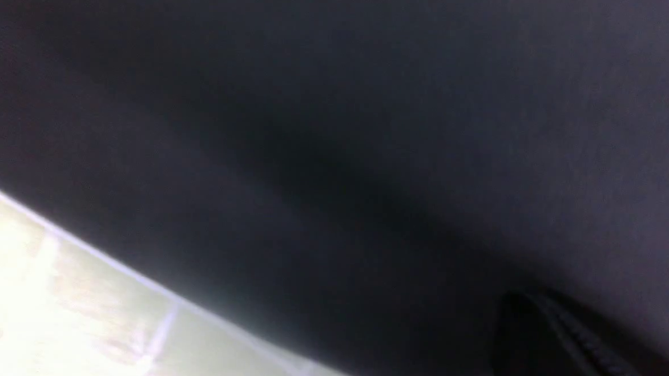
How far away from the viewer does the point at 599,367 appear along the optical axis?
3.24 inches

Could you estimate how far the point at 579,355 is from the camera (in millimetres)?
85

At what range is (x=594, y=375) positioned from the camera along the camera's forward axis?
0.080m

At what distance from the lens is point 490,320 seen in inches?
5.05
